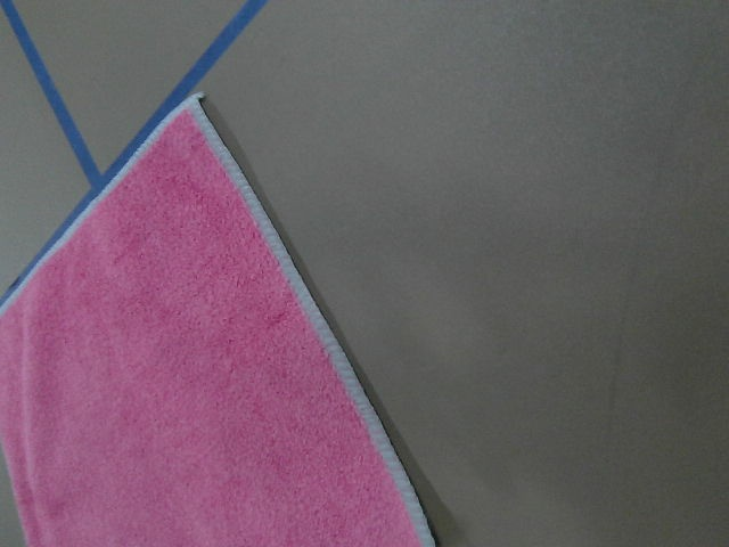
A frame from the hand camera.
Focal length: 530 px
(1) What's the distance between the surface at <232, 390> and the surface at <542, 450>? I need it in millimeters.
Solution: 137 millimeters
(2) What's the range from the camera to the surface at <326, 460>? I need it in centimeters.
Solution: 22.0 centimeters
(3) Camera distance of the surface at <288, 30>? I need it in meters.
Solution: 0.248 meters
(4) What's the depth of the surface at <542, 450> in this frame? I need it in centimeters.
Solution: 18.8 centimeters
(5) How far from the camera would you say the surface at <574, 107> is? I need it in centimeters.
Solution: 19.0 centimeters
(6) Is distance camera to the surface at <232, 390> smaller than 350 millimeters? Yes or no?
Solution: yes
